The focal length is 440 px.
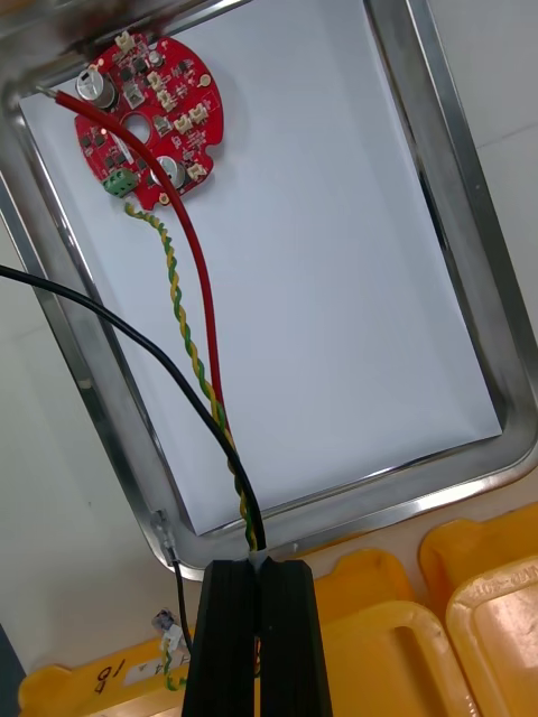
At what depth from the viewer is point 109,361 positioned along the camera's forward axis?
0.912 feet

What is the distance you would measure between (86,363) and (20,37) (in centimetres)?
18.3

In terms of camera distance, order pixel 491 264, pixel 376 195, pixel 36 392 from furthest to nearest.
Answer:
pixel 36 392 > pixel 376 195 > pixel 491 264

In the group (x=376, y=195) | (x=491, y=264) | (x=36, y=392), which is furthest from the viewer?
(x=36, y=392)

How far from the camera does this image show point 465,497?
26.3cm

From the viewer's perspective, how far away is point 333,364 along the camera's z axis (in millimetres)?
283

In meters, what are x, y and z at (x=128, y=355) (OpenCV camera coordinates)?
(-0.085, -0.002, 0.288)

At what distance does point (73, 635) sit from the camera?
319 millimetres

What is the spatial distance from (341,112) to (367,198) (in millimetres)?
53

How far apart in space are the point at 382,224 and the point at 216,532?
0.227 metres

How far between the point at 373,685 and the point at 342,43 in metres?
0.424

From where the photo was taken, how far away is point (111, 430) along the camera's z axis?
26.6 cm

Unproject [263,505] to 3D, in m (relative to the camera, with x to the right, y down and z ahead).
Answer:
(0.003, 0.100, 0.298)

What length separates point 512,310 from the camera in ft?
0.816

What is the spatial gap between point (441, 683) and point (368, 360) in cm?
18.6

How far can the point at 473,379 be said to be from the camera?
28.0 cm

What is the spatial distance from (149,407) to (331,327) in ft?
0.423

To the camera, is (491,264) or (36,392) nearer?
(491,264)

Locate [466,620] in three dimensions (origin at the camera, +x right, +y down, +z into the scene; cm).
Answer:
(11.1, 14.0, 23.4)

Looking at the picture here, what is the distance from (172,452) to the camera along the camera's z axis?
295 millimetres

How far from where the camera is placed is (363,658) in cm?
31.1

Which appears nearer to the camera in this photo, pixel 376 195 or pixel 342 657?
pixel 376 195
